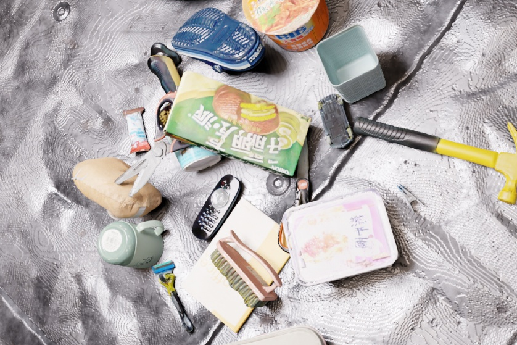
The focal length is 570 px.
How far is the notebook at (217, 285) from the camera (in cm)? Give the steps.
Edge pixels: (272, 219), (208, 310)
Actual span across the line of sight ~ 20.7 cm
Apparent span = sqrt((272 - 208)**2 + (310 - 219)**2) = 111 px
Distance from the camera = focal length * actual span / apparent span = 570 * 20.7 / 111 = 106.3 cm
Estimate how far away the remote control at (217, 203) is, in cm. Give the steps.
Edge pixels: (237, 178), (196, 237)
Actual span across the line of sight ~ 13.7 cm
Apparent span = sqrt((237 - 196)**2 + (237 - 178)**2) = 72 px
Distance from the camera = focal length * actual span / apparent span = 570 * 13.7 / 72 = 108.5 cm
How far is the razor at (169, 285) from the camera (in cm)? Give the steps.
Edge pixels: (166, 261), (190, 333)
Actual span across the line of sight ~ 14.4 cm
Apparent span = sqrt((190 - 166)**2 + (333 - 261)**2) = 76 px
Distance from the camera = focal length * actual span / apparent span = 570 * 14.4 / 76 = 108.0 cm
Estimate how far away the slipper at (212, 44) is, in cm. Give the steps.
Edge pixels: (183, 23), (259, 62)
Actual span across the line of sight ~ 16.6 cm
Apparent span = sqrt((259 - 183)**2 + (62 - 23)**2) = 85 px
Distance from the camera = focal length * actual span / apparent span = 570 * 16.6 / 85 = 111.3 cm
